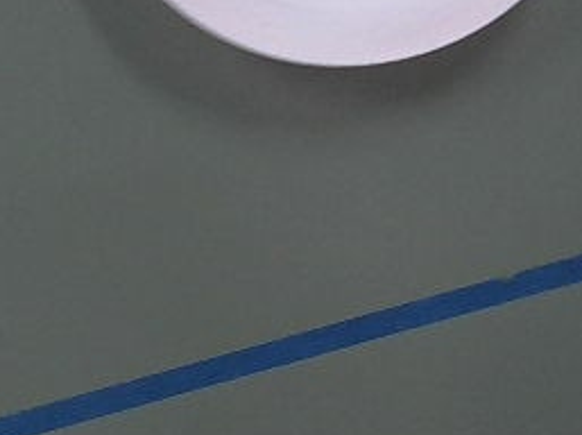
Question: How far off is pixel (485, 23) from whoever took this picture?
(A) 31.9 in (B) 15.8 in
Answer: (B) 15.8 in

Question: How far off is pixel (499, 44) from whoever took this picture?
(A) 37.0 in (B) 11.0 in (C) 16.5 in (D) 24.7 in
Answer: (C) 16.5 in

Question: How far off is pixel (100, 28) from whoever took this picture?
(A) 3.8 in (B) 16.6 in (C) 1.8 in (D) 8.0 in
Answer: (B) 16.6 in

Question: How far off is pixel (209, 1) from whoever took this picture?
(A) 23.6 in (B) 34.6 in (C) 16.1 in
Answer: (C) 16.1 in

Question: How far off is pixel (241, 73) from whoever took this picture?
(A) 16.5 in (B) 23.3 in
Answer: (A) 16.5 in

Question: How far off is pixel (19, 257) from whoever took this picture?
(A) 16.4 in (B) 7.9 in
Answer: (A) 16.4 in

